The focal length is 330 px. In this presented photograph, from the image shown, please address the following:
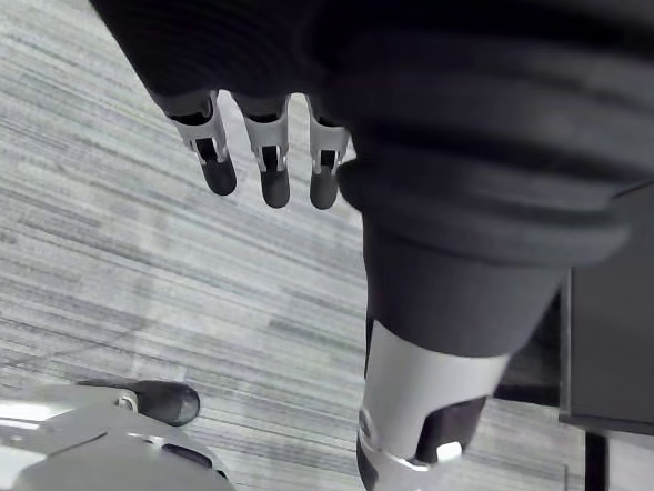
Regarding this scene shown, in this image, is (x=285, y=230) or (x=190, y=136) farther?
(x=285, y=230)

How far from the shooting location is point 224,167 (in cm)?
17.0

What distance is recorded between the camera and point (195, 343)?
0.58 meters

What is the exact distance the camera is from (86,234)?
1.825 feet

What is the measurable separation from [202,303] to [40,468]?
0.39 m

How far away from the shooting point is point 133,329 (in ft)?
1.81

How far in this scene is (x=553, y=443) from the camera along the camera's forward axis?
0.86 meters

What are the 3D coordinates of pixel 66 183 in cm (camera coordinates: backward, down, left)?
(-56.1, -10.0, 42.3)

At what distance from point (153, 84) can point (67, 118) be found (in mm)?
664

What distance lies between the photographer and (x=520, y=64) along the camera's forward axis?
0.136ft

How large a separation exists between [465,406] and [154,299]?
1.969 feet

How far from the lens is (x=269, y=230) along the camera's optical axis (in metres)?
0.68

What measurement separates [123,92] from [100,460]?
61.3cm

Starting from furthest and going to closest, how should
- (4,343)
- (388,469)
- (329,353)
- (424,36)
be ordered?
(329,353) > (4,343) > (388,469) > (424,36)

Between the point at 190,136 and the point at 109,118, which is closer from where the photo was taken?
the point at 190,136

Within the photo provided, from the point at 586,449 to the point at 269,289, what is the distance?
3.178 ft

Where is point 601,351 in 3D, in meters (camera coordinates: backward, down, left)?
(-0.511, 0.166, -0.430)

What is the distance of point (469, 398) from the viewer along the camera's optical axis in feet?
0.22

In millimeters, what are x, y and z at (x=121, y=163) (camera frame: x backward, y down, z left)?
(-601, -142, 358)

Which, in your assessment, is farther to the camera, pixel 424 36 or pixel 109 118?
pixel 109 118

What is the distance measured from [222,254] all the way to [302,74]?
0.61m

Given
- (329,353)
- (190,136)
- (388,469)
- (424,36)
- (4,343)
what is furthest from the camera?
(329,353)

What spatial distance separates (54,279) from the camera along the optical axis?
52.7 cm
